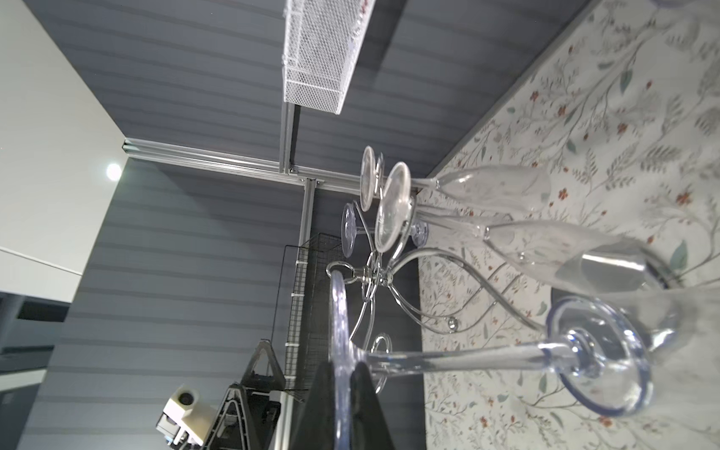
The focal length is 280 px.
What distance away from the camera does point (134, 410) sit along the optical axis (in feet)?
2.15

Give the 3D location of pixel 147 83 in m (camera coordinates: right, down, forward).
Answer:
(-0.499, -0.312, 0.629)

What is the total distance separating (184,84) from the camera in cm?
63.5

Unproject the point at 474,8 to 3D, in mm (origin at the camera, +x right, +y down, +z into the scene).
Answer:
(194, -347, 486)

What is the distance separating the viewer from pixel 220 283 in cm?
79.4

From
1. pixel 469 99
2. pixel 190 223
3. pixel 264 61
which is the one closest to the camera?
pixel 264 61

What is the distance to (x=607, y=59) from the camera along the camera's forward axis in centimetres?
42.2

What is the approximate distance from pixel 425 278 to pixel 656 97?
2.024 ft

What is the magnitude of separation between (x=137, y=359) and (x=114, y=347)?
0.06m

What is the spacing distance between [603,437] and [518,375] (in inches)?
5.34

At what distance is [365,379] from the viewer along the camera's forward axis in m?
0.08

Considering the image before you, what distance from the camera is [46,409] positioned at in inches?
24.01

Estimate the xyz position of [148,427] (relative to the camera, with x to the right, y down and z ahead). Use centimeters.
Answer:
(-50.0, 44.6, 65.3)

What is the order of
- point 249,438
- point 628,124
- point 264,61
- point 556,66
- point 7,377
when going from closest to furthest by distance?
1. point 249,438
2. point 628,124
3. point 556,66
4. point 264,61
5. point 7,377

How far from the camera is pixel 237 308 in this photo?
2.581ft

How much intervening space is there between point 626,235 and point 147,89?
3.109ft

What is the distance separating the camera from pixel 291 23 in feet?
1.28

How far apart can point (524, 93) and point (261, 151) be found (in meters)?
0.70

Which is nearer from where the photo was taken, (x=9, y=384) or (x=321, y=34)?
(x=321, y=34)

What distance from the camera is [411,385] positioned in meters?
0.86

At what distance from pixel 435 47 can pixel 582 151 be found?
0.31m

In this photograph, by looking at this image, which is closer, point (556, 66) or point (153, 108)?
point (556, 66)

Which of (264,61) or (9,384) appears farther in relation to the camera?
(9,384)
